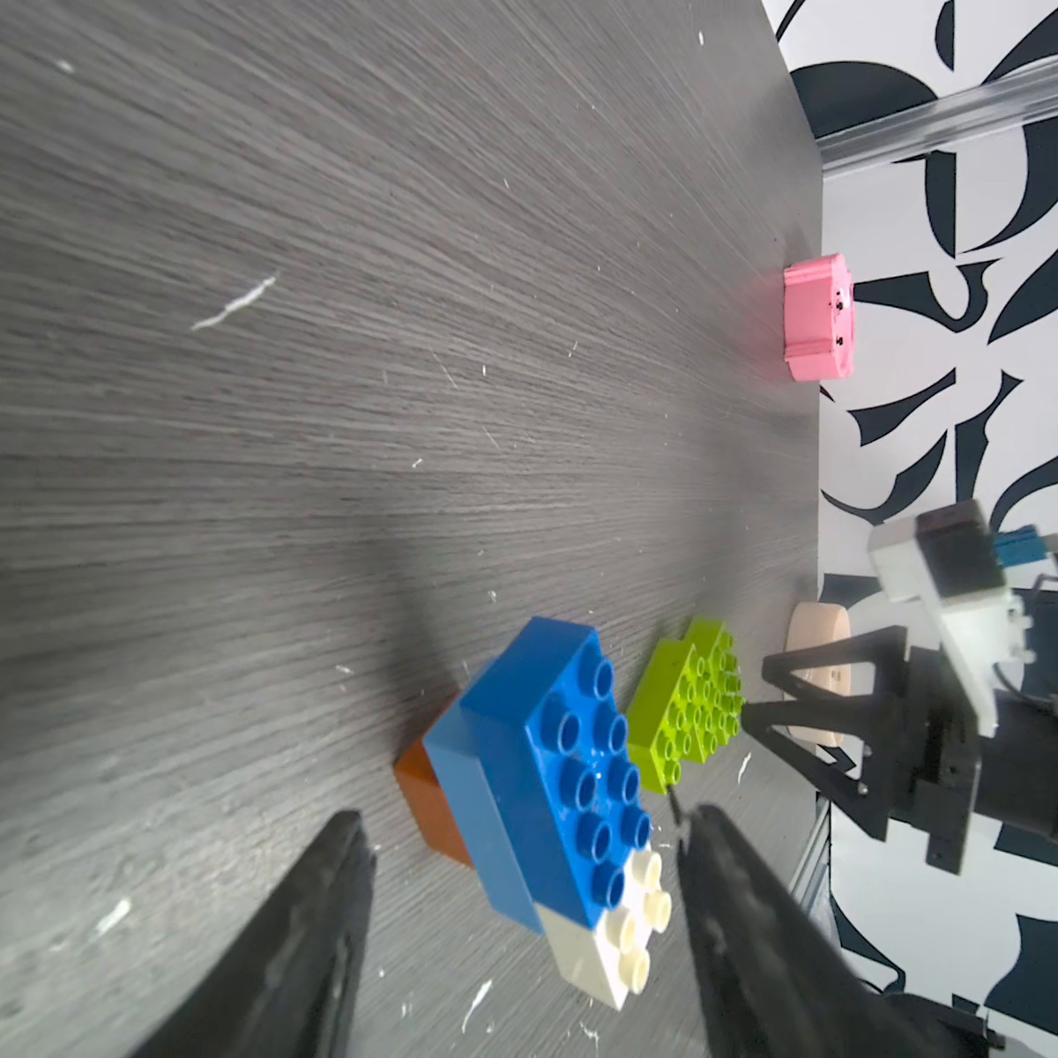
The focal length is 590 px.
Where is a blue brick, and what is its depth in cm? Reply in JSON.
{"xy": [544, 721], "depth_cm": 12.5}
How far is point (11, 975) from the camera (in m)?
0.099
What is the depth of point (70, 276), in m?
0.104
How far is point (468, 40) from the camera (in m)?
0.187
